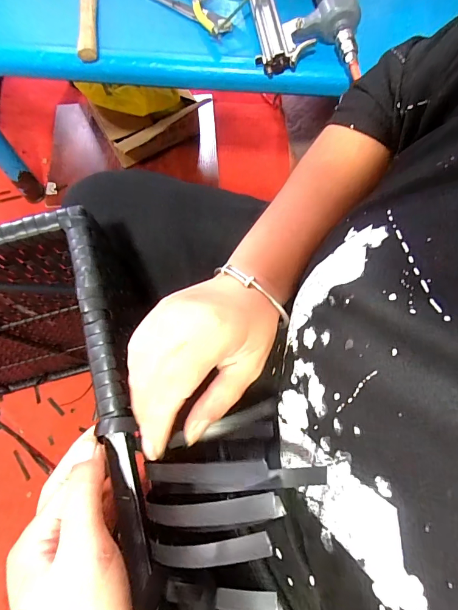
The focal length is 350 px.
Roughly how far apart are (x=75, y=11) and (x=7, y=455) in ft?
2.949

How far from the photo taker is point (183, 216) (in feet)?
1.266

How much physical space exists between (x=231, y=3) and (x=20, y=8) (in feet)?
1.080

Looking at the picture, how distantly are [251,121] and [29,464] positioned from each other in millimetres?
1137

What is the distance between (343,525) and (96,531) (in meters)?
0.119

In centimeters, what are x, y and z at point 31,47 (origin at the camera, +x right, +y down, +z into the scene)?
(-29.8, -39.1, 48.9)

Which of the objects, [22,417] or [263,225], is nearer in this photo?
[263,225]

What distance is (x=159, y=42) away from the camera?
49.3cm

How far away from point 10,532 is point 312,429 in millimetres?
861

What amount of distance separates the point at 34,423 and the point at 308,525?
2.686ft

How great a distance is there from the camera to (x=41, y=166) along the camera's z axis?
103.9cm

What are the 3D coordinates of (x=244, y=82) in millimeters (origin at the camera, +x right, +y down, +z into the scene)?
(22, -326, 489)

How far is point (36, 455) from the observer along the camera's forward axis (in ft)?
2.638

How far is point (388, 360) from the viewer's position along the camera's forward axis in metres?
0.171

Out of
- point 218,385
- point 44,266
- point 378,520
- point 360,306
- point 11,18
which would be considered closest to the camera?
point 378,520

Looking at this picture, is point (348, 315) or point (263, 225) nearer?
point (348, 315)

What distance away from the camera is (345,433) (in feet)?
0.610

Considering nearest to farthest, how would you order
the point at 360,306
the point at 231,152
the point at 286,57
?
the point at 360,306 < the point at 286,57 < the point at 231,152

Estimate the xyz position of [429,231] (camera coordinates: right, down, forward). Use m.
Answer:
(0.100, -0.037, 0.178)

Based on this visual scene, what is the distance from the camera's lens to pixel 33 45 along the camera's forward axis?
19.27 inches

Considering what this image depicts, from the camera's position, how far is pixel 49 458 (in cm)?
79.9

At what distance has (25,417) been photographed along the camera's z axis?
0.826 m

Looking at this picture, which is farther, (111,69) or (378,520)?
(111,69)
